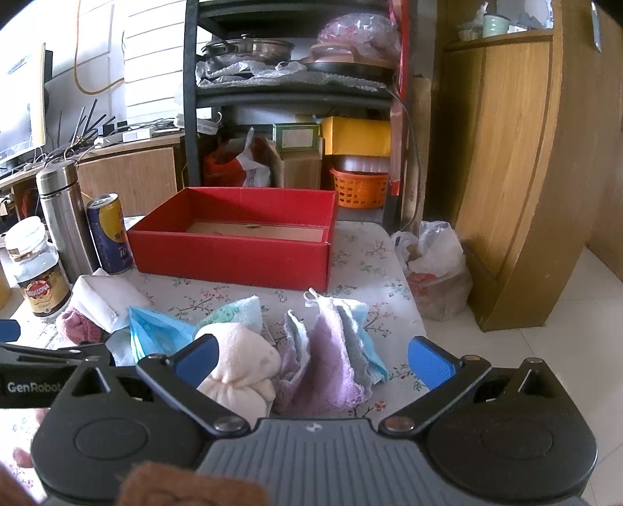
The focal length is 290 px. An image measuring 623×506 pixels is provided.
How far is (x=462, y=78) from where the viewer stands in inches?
26.10

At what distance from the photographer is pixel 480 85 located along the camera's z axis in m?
0.581

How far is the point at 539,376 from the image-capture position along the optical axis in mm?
65

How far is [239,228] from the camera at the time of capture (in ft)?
1.563

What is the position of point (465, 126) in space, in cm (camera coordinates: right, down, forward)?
(45.1, -42.9, 69.9)

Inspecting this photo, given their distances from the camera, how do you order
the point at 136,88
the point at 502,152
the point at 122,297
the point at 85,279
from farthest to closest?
the point at 136,88 > the point at 502,152 > the point at 122,297 > the point at 85,279

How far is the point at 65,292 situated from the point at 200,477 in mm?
385

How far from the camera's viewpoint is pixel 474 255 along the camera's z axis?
705mm

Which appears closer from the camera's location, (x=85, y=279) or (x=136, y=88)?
(x=85, y=279)

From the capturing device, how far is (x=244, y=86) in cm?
57.5

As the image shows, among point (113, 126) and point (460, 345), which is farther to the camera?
point (113, 126)

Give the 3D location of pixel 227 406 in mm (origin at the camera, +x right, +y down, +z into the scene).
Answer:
(-58, 90, 172)

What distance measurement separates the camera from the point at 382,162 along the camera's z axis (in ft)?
2.649

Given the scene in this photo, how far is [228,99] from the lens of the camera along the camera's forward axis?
0.597 metres

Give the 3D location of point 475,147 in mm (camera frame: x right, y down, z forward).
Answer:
(449, -344, 667)

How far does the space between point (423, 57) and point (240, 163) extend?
30.97 inches

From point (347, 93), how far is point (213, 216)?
43.5 cm

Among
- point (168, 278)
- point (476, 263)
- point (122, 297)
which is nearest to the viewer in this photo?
point (122, 297)

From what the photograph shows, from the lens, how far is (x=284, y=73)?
1.784 feet

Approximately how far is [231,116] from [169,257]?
0.831 metres

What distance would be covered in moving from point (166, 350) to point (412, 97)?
730 millimetres

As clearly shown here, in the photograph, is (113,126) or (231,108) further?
(231,108)

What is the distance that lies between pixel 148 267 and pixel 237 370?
0.847 ft
